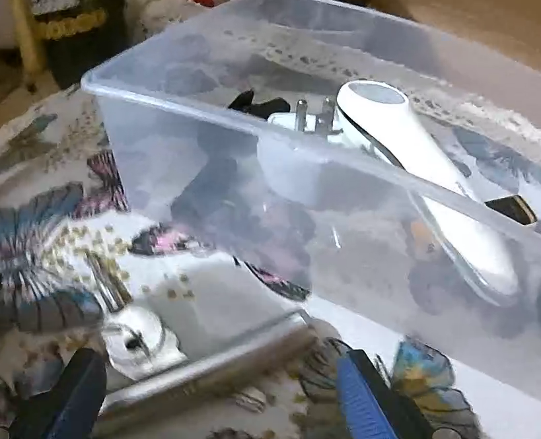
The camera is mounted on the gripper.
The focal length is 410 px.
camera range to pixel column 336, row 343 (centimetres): 15.0
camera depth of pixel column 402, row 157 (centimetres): 18.7
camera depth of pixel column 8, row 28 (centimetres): 31.7
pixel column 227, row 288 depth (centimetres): 16.5
